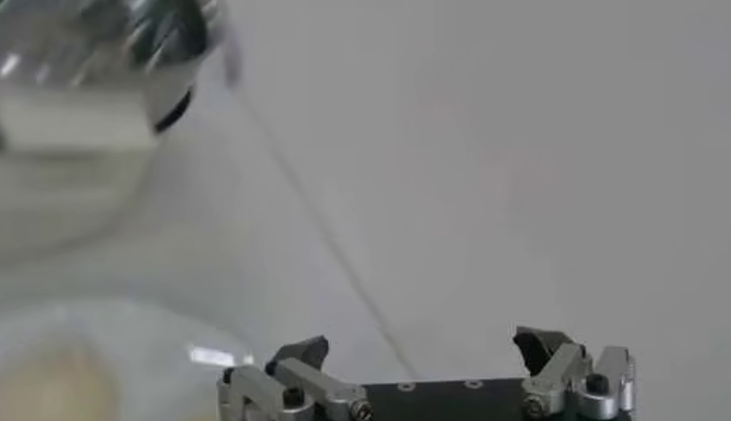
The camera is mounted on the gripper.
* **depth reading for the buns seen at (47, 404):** 34.8 centimeters.
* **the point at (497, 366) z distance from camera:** 51.6 centimeters.
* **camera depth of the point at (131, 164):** 37.7 centimeters.
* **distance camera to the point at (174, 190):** 57.5 centimeters.
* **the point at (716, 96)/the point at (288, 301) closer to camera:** The point at (716, 96).
